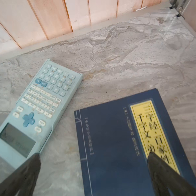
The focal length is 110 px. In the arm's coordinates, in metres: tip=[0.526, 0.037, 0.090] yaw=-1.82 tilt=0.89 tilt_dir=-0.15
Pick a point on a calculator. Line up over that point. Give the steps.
Calculator: pixel (35, 110)
Going straight down, the gripper lands at: (97, 154)
Gap right in the image ≈ -0.098 m
Gap up in the image ≈ 0.060 m
Image right, in the arm's axes = (cos(yaw), sin(yaw)) = (cos(-1.82), sin(-1.82)) = (-0.247, -0.969)
Image up, in the arm's axes = (-sin(yaw), cos(yaw)) = (0.969, -0.247)
Move = gap right · image right + gap up · image up = -0.098 · (-0.247, -0.969) + 0.060 · (0.969, -0.247) = (0.082, 0.080) m
New position = tip + move = (0.526, 0.037) + (0.082, 0.080) = (0.608, 0.117) m
Length of the move = √(0.082² + 0.080²) = 0.115 m
Lined up to begin with (within 0.02 m)? 0.115 ≥ 0.02, so no
